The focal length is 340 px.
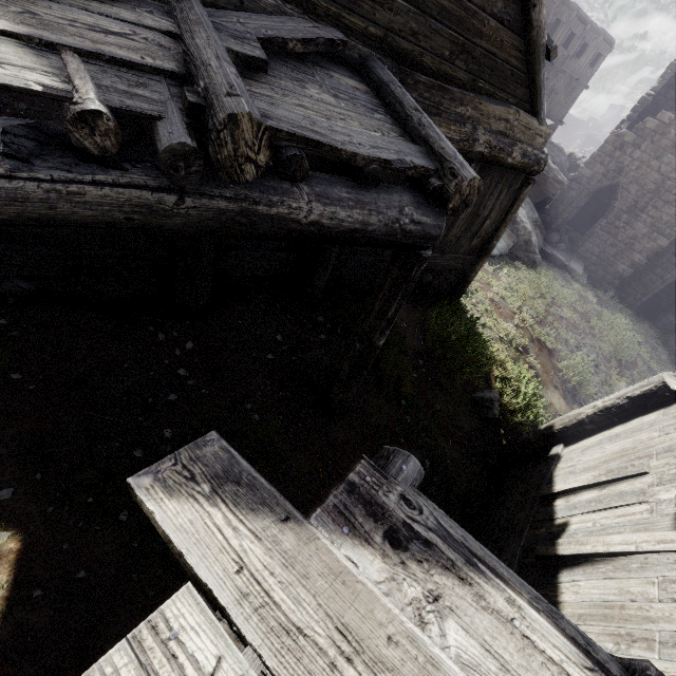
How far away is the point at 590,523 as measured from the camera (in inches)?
161

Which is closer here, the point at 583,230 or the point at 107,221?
the point at 107,221

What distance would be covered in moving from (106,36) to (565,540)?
630cm

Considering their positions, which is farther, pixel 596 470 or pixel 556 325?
pixel 556 325

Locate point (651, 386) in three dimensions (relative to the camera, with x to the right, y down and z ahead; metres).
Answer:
(4.65, 0.71, 5.02)

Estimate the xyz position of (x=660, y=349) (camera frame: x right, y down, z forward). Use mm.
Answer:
(16886, 580, 17688)

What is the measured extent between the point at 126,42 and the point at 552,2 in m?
33.0

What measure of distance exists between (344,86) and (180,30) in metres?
1.80

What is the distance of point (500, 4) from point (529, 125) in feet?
7.71

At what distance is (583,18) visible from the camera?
79.6 ft

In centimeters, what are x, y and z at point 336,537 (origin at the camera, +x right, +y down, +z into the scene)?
(-1, 96, 163)

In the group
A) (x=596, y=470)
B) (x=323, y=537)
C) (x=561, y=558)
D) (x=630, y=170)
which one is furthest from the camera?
(x=630, y=170)

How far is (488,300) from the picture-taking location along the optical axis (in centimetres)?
1092

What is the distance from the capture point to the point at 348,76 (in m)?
3.87

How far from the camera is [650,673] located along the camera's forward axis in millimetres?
1499

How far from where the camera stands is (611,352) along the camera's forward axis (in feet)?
42.8

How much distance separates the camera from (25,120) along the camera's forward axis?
1.87 meters

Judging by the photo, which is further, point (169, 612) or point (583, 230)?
point (583, 230)

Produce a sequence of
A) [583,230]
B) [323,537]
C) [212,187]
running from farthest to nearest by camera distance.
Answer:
[583,230] > [212,187] > [323,537]

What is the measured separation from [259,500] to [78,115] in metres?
2.21

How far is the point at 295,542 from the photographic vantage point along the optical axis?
1.57 m

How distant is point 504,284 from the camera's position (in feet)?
41.5

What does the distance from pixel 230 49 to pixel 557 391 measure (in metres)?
10.9
